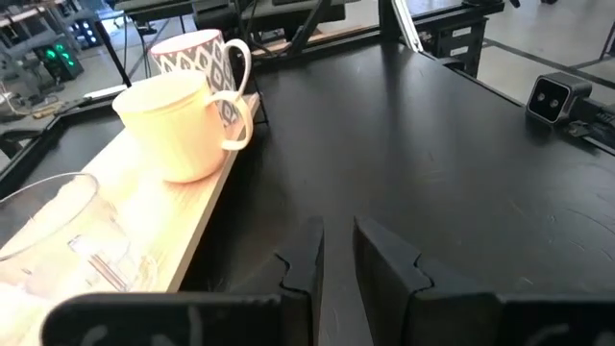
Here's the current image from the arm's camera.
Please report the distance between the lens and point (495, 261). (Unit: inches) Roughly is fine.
Roughly 9 inches
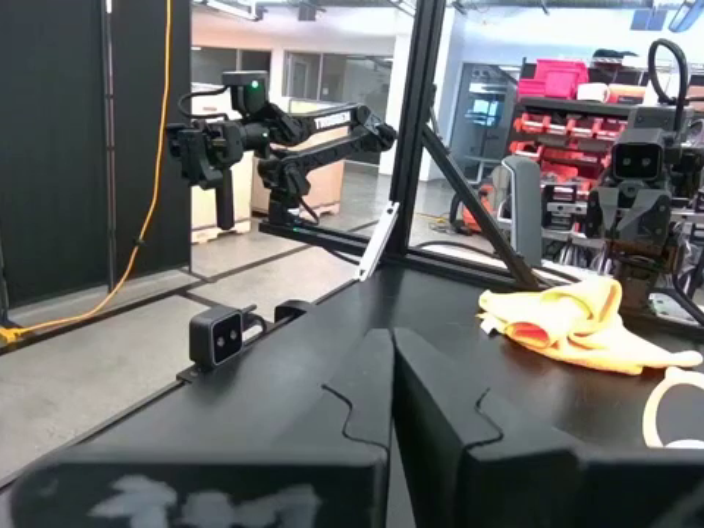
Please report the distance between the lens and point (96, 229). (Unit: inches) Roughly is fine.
Roughly 92 inches
